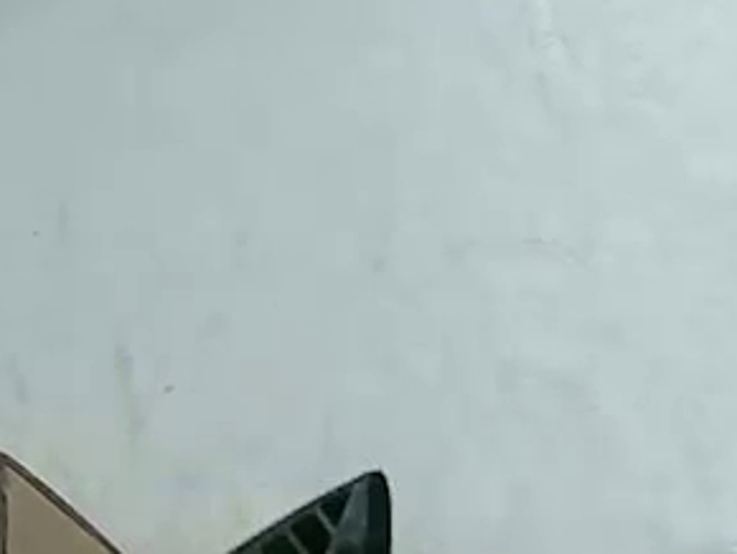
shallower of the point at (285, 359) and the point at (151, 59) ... point at (285, 359)
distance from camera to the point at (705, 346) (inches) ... 9
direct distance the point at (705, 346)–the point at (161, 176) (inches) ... 5
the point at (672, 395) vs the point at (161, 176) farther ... point at (161, 176)
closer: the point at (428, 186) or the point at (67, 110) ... point at (428, 186)
